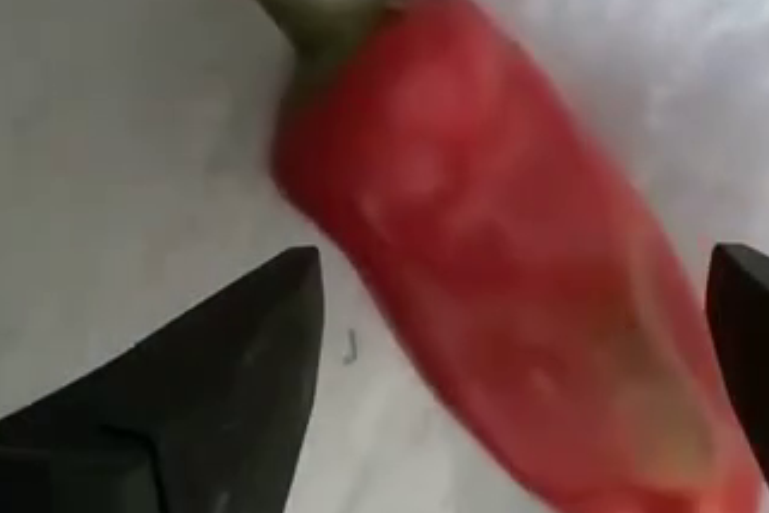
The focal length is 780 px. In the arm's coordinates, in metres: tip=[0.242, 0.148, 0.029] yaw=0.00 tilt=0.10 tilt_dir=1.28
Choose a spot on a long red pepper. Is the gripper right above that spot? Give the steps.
Long red pepper: at (492, 274)
Going straight down, the gripper lands at: (506, 269)
Error right in the picture ~ -0.002 m
Error up in the picture ~ -0.001 m
Picture right, in the arm's axes = (cos(yaw), sin(yaw)) = (cos(0.00), sin(0.00)) = (1.000, 0.000)
Picture up, in the arm's axes = (-sin(yaw), cos(yaw)) = (0.000, 1.000)
Move = error right * picture right + error up * picture up = -0.002 * (1.000, 0.000) + (-0.001) * (0.000, 1.000) = (-0.002, -0.001) m
New position = tip + move = (0.242, 0.148) + (-0.002, -0.001) = (0.240, 0.147) m
Length of the move = sqrt((-0.002)**2 + (-0.001)**2) = 0.002 m
Lined up (within 0.02 m)? 0.002 < 0.02, so yes
